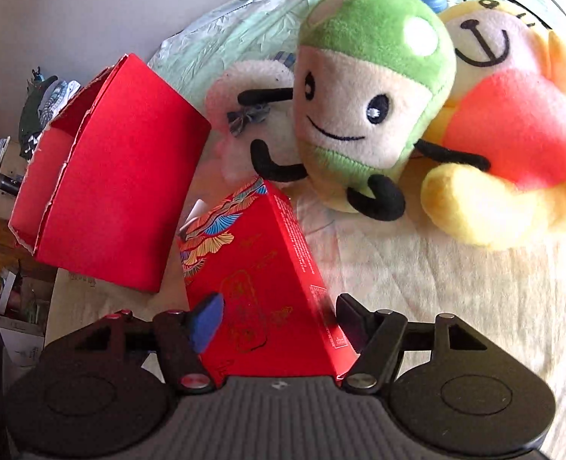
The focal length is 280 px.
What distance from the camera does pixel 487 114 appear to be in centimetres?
11.4

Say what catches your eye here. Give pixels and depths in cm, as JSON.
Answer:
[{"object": "pink-white plush", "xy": [251, 108], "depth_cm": 20.3}, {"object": "green-capped cream plush", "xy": [364, 108], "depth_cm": 10.4}, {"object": "red heart", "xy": [509, 115], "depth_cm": 10.3}]

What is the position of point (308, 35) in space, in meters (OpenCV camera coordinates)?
(0.011, -0.080, 0.096)

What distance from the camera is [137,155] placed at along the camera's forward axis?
21.2cm

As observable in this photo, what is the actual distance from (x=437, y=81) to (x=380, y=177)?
0.052 metres

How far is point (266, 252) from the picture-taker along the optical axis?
16.3 cm

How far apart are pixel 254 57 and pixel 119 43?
541 millimetres

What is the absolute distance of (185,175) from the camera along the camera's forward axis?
0.265 metres

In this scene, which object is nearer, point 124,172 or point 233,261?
point 233,261

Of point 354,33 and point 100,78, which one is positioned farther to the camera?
point 100,78

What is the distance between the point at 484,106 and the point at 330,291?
0.152 meters

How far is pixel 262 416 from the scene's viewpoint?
0.151ft

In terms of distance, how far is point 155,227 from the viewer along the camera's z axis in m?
0.237

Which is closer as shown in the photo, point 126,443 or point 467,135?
point 126,443

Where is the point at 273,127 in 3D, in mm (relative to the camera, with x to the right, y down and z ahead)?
(-7, -75, 198)

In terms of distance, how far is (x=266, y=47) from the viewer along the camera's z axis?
311 mm

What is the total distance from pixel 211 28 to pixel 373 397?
0.564 metres

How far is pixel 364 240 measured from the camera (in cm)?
18.7
